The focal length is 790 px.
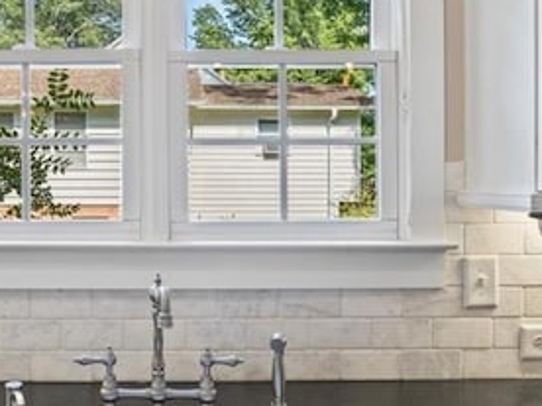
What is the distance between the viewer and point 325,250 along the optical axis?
2041mm

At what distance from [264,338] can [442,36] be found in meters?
0.89

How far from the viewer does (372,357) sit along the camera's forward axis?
2.10 metres

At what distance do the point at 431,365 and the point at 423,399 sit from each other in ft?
0.57

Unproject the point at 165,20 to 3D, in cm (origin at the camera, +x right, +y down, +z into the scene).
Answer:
(-27, -47, 198)

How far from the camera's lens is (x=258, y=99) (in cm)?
209

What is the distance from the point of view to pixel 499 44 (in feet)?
6.31

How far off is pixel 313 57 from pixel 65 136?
2.23 feet

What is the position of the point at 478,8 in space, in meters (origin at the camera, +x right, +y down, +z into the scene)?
(0.50, -0.48, 2.04)

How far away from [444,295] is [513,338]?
204 mm

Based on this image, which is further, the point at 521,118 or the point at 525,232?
the point at 525,232

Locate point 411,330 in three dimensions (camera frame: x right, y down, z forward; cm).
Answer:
(35, 32, 212)

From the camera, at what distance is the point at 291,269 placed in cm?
203

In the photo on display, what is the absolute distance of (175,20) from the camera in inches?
79.4

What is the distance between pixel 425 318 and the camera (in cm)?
212

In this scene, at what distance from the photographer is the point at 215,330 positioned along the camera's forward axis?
2.03m

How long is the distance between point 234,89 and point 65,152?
1.56ft

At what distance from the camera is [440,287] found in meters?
2.11

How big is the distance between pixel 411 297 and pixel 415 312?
0.14 ft
